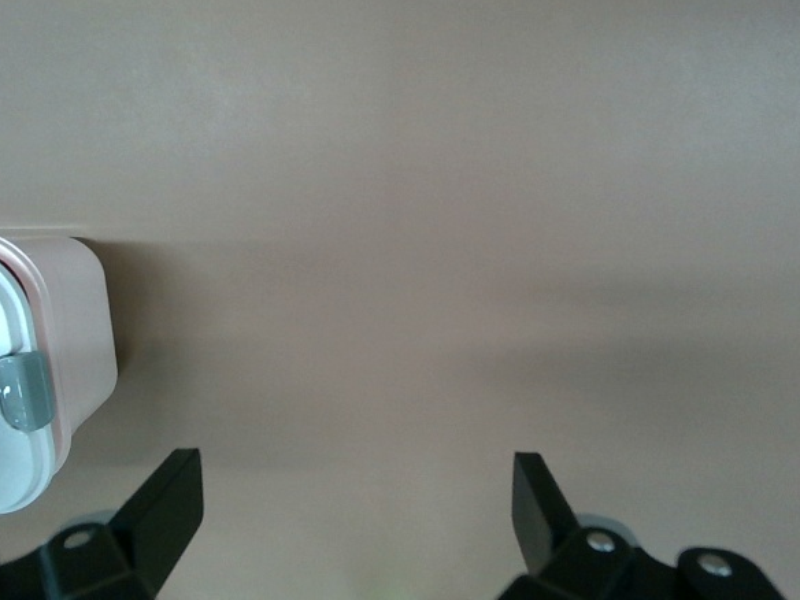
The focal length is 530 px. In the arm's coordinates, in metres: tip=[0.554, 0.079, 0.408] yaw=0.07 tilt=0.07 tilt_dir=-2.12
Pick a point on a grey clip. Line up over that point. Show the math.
Grey clip: at (23, 392)
Spot straight below the gripper: (399, 262)
Offset right in the picture ≈ -0.310 m
Offset up in the picture ≈ -0.084 m
Picture right, in the arm's axes = (cos(yaw), sin(yaw)) = (cos(0.07), sin(0.07)) = (0.998, 0.070)
Picture up, in the arm's axes = (-sin(yaw), cos(yaw)) = (-0.070, 0.998)
Move = offset right × picture right + offset up × picture up = -0.310 × (0.998, 0.070) + (-0.084) × (-0.070, 0.998) = (-0.303, -0.106) m
Target = tip + move = (0.554, 0.079) + (-0.303, -0.106) = (0.251, -0.027) m
Distance to move = √((-0.303)² + (-0.106)²) = 0.321 m
Lined up before moving (within 0.02 m)? 0.321 ≥ 0.02, so no
